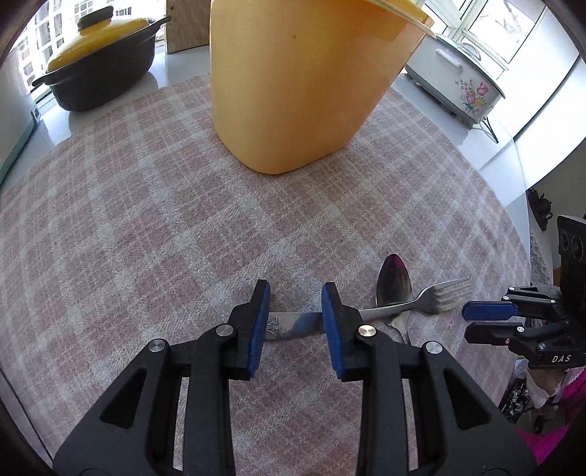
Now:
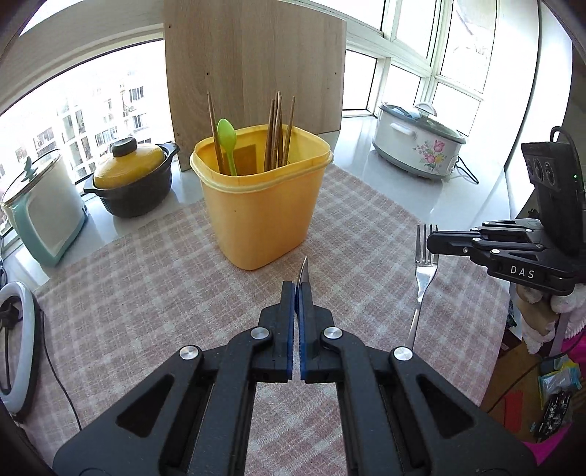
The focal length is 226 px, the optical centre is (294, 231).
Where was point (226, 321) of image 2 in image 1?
[230, 268]
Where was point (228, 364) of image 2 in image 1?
on the gripper
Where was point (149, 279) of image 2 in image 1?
[98, 192]
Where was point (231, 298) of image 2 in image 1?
[238, 223]
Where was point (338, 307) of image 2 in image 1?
[404, 249]
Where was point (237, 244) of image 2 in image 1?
[264, 120]
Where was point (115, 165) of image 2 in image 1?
[78, 41]
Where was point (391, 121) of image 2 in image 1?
[436, 47]
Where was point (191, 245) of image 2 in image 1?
[170, 134]
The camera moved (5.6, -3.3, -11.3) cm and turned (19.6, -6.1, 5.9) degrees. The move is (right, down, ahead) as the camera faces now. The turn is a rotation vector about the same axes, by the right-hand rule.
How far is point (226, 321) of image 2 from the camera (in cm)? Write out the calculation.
In image 1: (230, 268)
Lens distortion: too large to triangulate
Estimated depth: about 22.9 cm
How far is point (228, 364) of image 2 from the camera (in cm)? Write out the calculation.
In image 1: it moves with the camera, so can't triangulate
Estimated depth: about 6.2 cm
